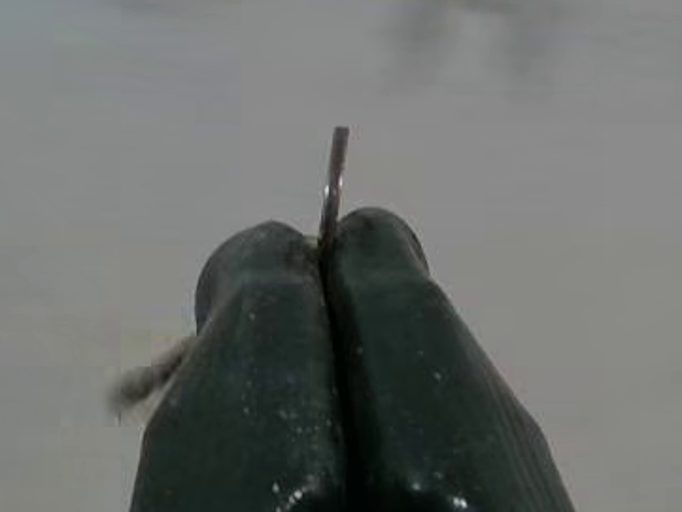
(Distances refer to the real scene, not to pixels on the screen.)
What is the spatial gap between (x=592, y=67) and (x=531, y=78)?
0.087ft

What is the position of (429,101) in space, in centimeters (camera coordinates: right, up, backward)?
(3.8, 6.9, -34.5)

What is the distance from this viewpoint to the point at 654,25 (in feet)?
1.116

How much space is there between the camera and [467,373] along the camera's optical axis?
0.069m

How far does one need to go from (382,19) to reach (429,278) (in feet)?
0.851

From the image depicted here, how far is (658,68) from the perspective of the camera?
0.353 metres

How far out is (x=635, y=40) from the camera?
1.125 feet

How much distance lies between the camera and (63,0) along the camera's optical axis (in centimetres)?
30.2

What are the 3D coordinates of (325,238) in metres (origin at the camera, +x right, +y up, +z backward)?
(-0.002, 0.002, -0.102)

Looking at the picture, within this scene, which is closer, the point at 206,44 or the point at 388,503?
the point at 388,503

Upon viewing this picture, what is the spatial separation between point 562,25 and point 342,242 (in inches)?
10.75

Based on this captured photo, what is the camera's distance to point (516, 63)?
0.341 metres

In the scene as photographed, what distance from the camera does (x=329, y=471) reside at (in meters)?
0.061

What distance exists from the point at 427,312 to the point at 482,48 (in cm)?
28.1

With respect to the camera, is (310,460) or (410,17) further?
(410,17)

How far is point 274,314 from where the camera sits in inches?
2.83
